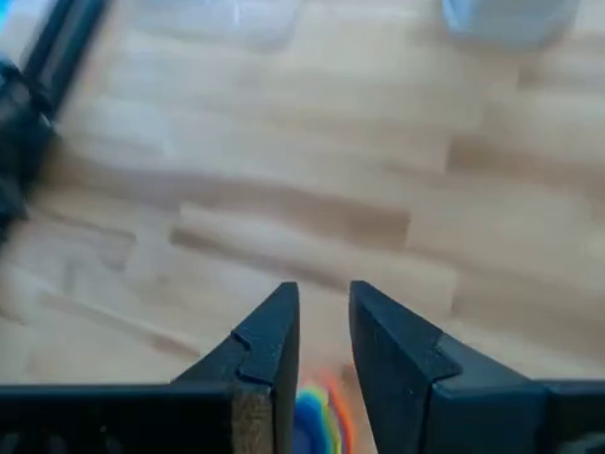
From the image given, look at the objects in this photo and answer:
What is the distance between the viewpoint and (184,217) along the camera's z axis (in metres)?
0.428

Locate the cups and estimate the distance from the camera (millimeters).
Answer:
(316,414), 280 millimeters

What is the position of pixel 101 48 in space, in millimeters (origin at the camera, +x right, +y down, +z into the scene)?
(-266, -235, 528)

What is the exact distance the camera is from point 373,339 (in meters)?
0.085

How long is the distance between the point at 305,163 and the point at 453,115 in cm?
14.6

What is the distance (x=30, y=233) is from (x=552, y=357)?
0.547 metres

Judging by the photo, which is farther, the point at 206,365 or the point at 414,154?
the point at 414,154

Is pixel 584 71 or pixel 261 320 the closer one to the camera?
pixel 261 320

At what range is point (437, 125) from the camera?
0.389 meters

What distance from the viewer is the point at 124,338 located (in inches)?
16.03

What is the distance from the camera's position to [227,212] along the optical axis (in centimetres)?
41.8

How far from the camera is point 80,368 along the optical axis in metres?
0.409

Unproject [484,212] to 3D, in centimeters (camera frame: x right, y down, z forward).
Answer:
(15.7, -1.2, 35.8)

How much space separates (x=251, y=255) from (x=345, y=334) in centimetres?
11.7

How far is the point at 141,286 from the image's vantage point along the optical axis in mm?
418

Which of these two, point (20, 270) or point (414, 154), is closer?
point (414, 154)

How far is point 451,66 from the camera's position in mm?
402

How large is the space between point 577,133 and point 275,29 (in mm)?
323
